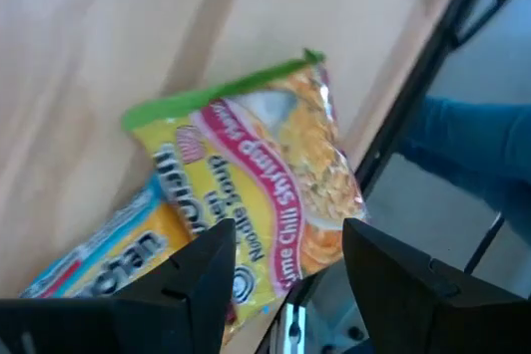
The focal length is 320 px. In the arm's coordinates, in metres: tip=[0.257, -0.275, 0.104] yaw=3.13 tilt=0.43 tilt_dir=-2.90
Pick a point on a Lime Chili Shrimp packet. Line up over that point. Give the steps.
Lime Chili Shrimp packet: at (271, 184)
Spot straight below the gripper: (233, 190)
Gap right in the picture ≈ 0.020 m
Gap up in the picture ≈ 0.000 m
Picture right, in the arm's axes = (cos(yaw), sin(yaw)) = (cos(3.13), sin(3.13)) = (-1.000, 0.012)
Picture up, in the arm's axes = (-sin(yaw), cos(yaw)) = (-0.012, -1.000)
Move = gap right × picture right + gap up × picture up = 0.020 × (-1.000, 0.012) + 0.000 × (-0.012, -1.000) = (-0.020, 0.000) m
New position = tip + move = (0.257, -0.275) + (-0.020, 0.000) = (0.237, -0.275) m
Distance to move = √((-0.020)² + 0.000²) = 0.02000 m
Lined up already (within 0.02 m)? 0.02000 ≥ 0.02, so no
